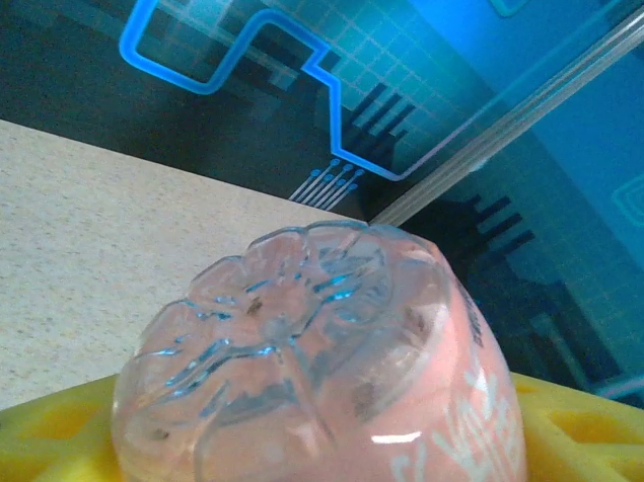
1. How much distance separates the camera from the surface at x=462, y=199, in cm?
I'd say 86.3 cm.
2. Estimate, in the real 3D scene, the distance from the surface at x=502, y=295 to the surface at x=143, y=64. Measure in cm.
Best guess: 72.7 cm.
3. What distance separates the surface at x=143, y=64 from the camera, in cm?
Somewhere near 48.2 cm.
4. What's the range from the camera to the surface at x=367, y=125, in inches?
27.7 in or so.
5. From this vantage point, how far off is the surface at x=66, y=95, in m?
Close to 0.483 m.
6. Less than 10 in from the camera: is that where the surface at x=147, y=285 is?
No.
